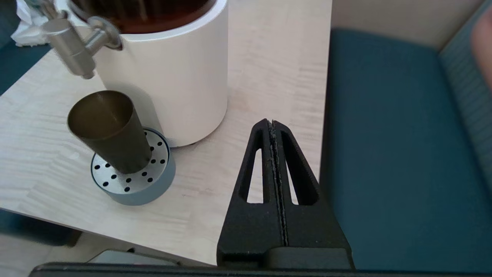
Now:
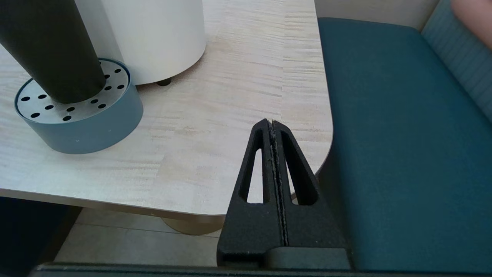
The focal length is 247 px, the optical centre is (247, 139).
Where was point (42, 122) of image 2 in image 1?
[111, 191]
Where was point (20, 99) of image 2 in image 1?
[94, 167]
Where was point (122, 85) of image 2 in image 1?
[163, 160]
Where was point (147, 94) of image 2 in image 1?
[178, 152]
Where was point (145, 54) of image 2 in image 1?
[180, 131]
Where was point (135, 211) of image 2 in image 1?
[170, 255]
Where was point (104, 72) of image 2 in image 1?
[150, 144]
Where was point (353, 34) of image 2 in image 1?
[369, 51]
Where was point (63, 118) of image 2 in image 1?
[124, 189]
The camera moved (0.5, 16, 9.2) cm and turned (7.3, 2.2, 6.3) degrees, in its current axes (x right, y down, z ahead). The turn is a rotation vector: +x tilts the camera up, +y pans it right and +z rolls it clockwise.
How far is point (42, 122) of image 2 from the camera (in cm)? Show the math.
In image 1: (111, 191)
Lens distortion: small
Without the rotation = (111, 191) rotated by (-7.3, -2.2, -6.3) degrees = (101, 243)
Shift in y = 243 - 122 = 121 px
Pixels from centre = 243 - 139 = 104 px
Depth = (focal length * move down - pixels from centre * move ahead) / shift = (247 * 16 - 104 * 9.2) / 121 = (3952 - 956.8) / 121 = 2995.2 / 121 = 24.8 cm
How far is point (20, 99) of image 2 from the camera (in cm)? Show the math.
In image 1: (94, 167)
Lens distortion: small
Without the rotation = (94, 167) rotated by (-7.3, -2.2, -6.3) degrees = (82, 219)
Shift in y = 219 - 99 = 120 px
Pixels from centre = 219 - 139 = 80 px
Depth = (focal length * move down - pixels from centre * move ahead) / shift = (247 * 16 - 80 * 9.2) / 120 = (3952 - 736) / 120 = 3216 / 120 = 26.8 cm
